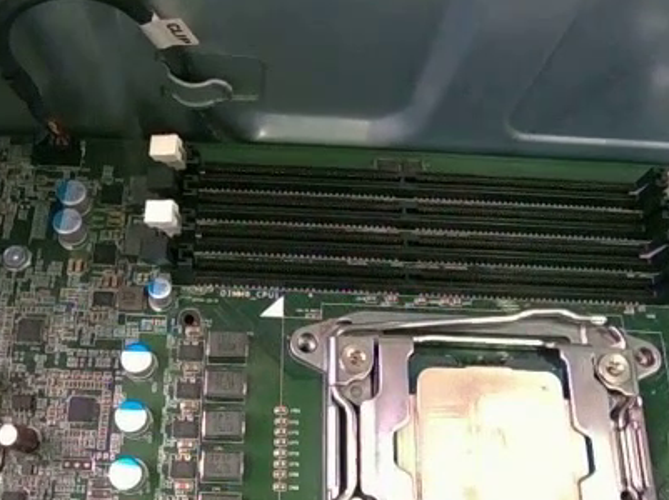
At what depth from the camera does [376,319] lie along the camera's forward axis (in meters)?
0.183

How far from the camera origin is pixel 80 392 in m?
0.165

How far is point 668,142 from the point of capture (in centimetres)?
21.3

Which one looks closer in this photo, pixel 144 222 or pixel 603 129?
pixel 144 222

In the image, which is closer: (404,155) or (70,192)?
(70,192)

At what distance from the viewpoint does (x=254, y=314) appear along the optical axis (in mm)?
181

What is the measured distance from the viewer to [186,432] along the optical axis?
164 mm

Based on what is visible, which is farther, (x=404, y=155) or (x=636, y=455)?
(x=404, y=155)

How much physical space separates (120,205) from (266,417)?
0.074m

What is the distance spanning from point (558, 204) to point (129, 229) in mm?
126

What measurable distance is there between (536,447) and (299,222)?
0.087 metres

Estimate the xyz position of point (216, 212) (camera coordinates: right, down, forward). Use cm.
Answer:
(-3.4, -1.1, 18.6)

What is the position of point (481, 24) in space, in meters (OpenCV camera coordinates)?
(0.034, -0.053, 0.164)

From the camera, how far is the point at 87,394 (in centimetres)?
16.5

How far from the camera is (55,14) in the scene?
0.494 feet

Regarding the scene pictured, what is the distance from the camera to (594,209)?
8.14 inches

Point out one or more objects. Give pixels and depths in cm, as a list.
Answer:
- cpu cover (479, 344): 18.2 cm

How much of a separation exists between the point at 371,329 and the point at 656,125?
0.338 ft
